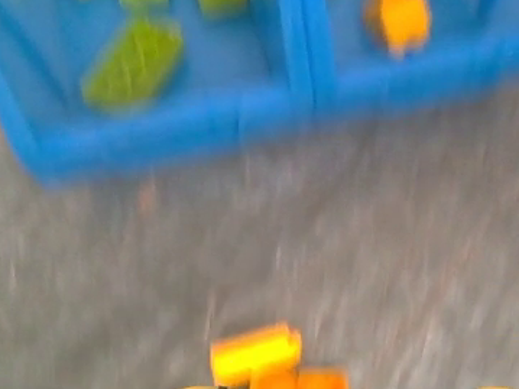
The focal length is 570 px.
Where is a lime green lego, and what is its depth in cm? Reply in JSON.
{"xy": [132, 71], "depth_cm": 33.8}
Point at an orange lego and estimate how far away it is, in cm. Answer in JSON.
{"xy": [269, 349], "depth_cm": 27.4}
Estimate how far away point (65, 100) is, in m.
0.342
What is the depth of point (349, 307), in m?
0.316
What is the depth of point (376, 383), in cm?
30.1
